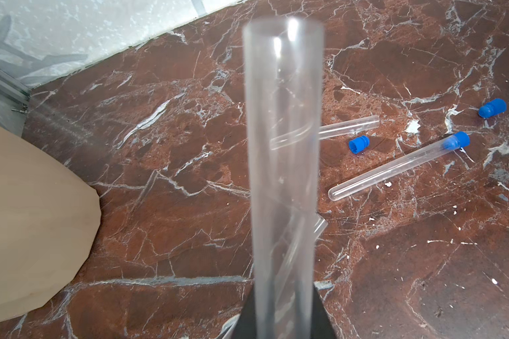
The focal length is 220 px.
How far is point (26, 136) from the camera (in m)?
0.371
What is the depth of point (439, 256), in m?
0.211
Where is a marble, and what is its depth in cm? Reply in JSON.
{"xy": [460, 255], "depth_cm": 20.9}
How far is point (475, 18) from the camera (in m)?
0.327
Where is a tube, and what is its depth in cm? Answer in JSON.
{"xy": [458, 140], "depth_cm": 24.0}
